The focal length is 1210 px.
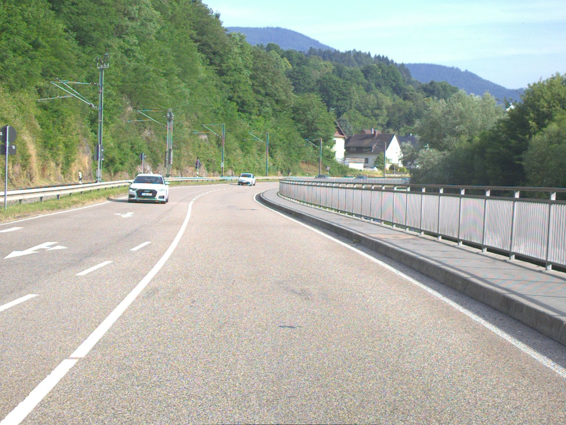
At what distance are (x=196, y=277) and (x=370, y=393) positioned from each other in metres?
8.33

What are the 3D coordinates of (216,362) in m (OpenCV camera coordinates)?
(-0.52, 1.16, 9.51)

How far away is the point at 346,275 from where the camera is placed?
56.5 ft

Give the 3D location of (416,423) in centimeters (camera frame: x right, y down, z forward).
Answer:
(78, 122, 709)

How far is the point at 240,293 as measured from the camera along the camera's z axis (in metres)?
14.4

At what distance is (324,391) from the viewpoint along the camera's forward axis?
8.20 m

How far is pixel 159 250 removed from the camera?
841 inches

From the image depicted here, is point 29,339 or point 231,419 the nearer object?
point 231,419

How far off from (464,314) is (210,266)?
6.49 metres

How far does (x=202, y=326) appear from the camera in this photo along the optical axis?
11440 mm

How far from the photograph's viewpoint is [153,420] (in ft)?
23.9

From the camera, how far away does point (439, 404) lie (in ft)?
25.7

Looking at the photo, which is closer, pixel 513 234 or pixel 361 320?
pixel 361 320

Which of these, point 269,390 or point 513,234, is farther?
point 513,234

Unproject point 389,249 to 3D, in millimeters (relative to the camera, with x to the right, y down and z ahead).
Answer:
(1981, 693, 22548)

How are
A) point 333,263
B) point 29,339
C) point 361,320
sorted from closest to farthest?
point 29,339
point 361,320
point 333,263

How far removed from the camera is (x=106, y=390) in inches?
320

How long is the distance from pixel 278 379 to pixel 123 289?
637cm

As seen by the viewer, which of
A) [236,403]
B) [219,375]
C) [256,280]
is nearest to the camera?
[236,403]

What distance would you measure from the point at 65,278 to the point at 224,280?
2094 millimetres

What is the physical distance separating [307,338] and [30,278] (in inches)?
245

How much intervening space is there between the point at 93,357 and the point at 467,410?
3.35 meters

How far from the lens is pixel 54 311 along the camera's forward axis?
1245 cm
